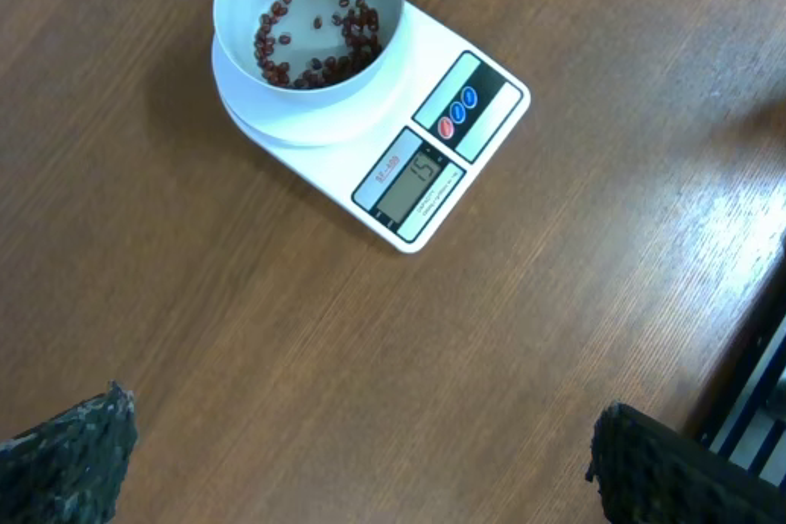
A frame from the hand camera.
Operator: The scale at x=393, y=149 sits on which side of the fingers, left or right?
Robot: right
Operator: How far must you still advance to be level with the scale at x=393, y=149?
Robot: 11.0 inches
